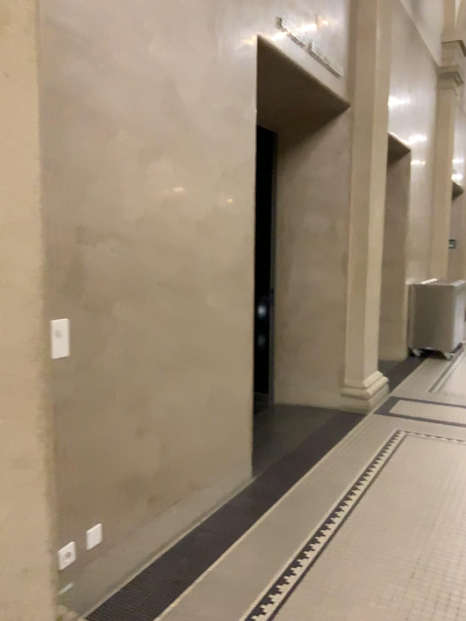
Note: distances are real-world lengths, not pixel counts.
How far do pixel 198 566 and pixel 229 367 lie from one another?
1.11m

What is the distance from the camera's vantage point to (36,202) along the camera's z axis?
151 cm

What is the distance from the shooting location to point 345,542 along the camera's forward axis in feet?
9.18

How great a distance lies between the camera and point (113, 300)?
234cm

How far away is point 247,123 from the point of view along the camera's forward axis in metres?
3.27

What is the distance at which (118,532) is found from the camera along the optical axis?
2473 millimetres

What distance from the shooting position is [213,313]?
3081mm

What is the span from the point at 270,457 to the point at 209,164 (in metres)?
2.10

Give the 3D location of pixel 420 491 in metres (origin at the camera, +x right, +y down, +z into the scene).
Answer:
(1.15, 1.12, 3.40)

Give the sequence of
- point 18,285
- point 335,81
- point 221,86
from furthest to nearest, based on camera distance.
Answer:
point 335,81, point 221,86, point 18,285

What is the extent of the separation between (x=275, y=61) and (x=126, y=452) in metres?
2.65

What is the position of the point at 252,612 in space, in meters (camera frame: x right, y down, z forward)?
(0.08, 1.23, 2.25)

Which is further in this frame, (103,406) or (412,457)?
(412,457)

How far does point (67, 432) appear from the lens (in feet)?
7.03

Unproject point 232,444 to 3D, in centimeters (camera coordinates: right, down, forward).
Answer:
(-1, 83, 339)

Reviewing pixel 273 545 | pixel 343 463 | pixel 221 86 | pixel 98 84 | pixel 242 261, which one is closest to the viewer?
pixel 98 84

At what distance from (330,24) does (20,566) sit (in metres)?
4.27

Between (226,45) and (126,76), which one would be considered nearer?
(126,76)

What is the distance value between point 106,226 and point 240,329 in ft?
4.29

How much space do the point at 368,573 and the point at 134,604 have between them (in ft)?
3.49

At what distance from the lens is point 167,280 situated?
2.68 meters

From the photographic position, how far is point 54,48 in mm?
1958

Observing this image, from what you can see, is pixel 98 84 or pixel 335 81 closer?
pixel 98 84
